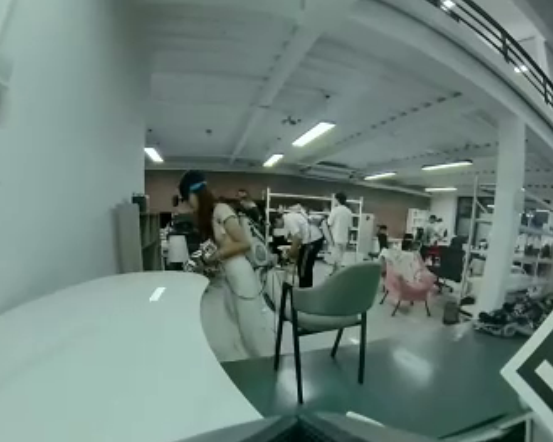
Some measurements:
How much further from the camera does the spot at pixel <419, 168> appear to be than the spot at pixel <362, 118>?
a. 2.4 ft
b. 4.7 ft
Answer: a. 2.4 ft
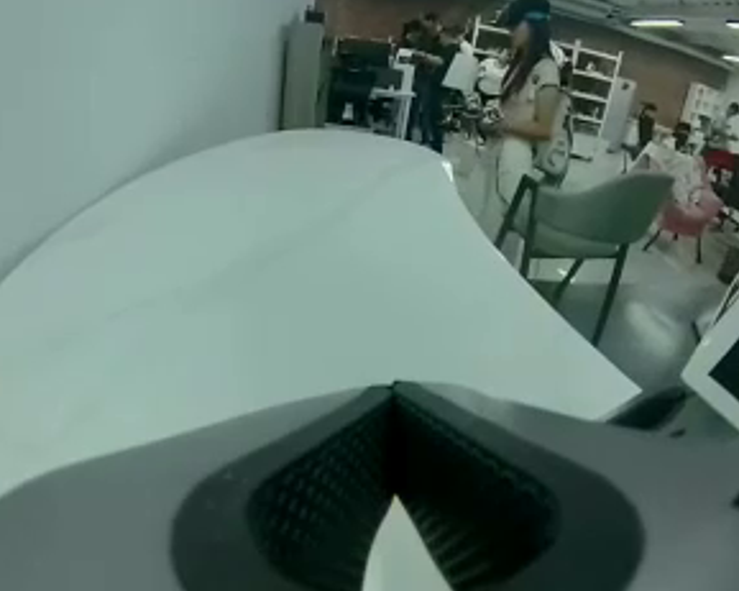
How much further from the camera does the spot at pixel <727, 269> appear to be than the spot at pixel <221, 282>?
a. 7.2 ft
b. 15.0 ft
Answer: a. 7.2 ft
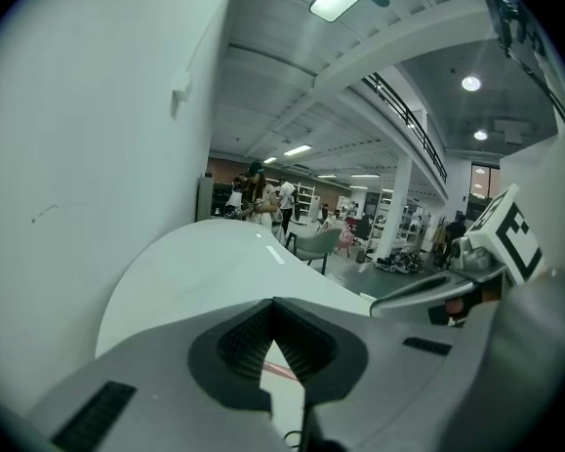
How much further from the camera does the spot at pixel <302, 113> appear to be than the spot at pixel <187, 206>?
a. 12.2 ft
b. 4.6 ft
c. 19.9 ft
d. 7.5 ft
Answer: b. 4.6 ft
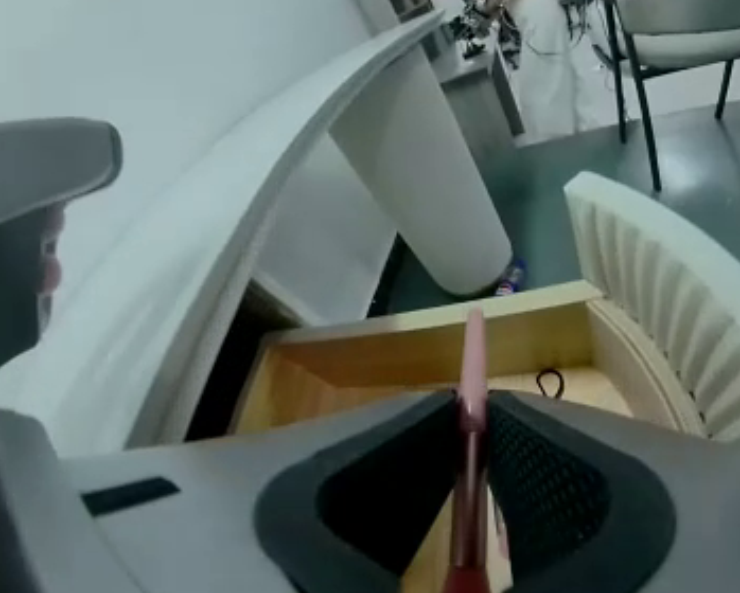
How much further from the camera does the spot at pixel <425, 253> appear to be than the spot at pixel <359, 333>?
a. 4.0 ft
b. 2.1 ft
Answer: b. 2.1 ft
